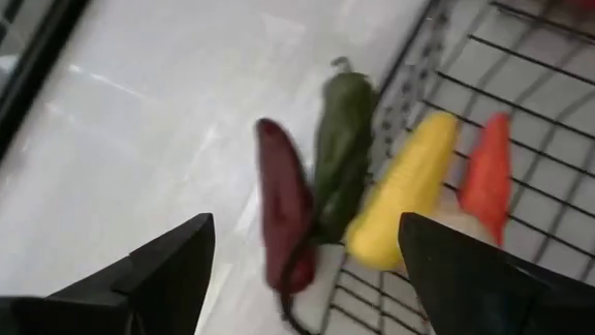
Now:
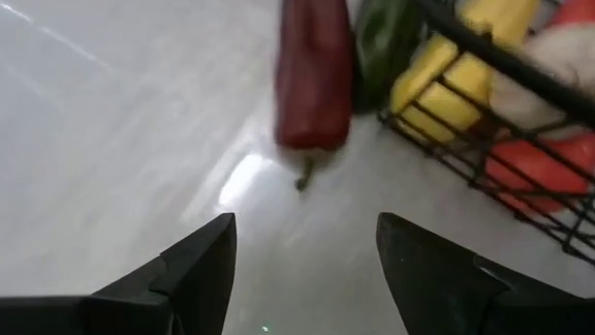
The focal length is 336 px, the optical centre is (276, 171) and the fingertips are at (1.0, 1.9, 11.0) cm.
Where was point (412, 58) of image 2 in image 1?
[357, 209]
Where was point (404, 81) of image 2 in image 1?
[352, 227]
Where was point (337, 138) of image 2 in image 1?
[304, 283]
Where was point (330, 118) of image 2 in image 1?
[297, 270]
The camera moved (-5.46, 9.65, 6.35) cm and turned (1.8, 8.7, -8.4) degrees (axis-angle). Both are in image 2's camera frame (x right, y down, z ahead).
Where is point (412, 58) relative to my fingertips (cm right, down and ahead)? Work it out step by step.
Same point in image 1: (357, 209)
Lens distortion: small
Corrected for the turn = (357, 209) rotated by (-1.8, -8.7, 8.4) degrees = (298, 226)
Disparity in y = 226 - 58 = 168 px
Pixels from centre = 226 - 171 = 55 px
Depth = (focal length × move down - pixels from centre × move ahead) / disparity = (336 × 9.65 - 55 × 6.35) / 168 = (3242.4 - 349.25) / 168 = 2893.15 / 168 = 17.2 cm
Right of the camera ≈ 7.1 cm
Down from the camera ≈ -5.9 cm
Offset = (right, down, depth) - fingertips = (7.1, -5.9, 17.2) - (1.0, 1.9, 11.0) = (6.1, -7.8, 6.2) cm
Is that point where the fingertips would close? no
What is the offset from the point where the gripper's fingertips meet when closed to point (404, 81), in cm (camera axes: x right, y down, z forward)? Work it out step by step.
Same point in image 1: (352, 227)
Lens distortion: small
Corrected for the turn = (352, 227) rotated by (-1.8, -8.7, 8.4) degrees = (291, 243)
Disparity in y = 243 - 81 = 162 px
Pixels from centre = 243 - 171 = 72 px
Depth = (focal length × move down - pixels from centre × move ahead) / disparity = (336 × 9.65 - 72 × 6.35) / 162 = (3242.4 - 457.2) / 162 = 2785.2 / 162 = 17.2 cm
Right of the camera = (x - centre x) × depth / focal length = (404 - 276) × 17.2 / 336 = 6.6 cm
Down from the camera = (y - centre y) × depth / focal length = (81 - 171) × 17.2 / 336 = -4.6 cm
Offset = (right, down, depth) - fingertips = (6.6, -4.6, 17.2) - (1.0, 1.9, 11.0) = (5.6, -6.5, 6.2) cm
Is that point where the fingertips would close? no
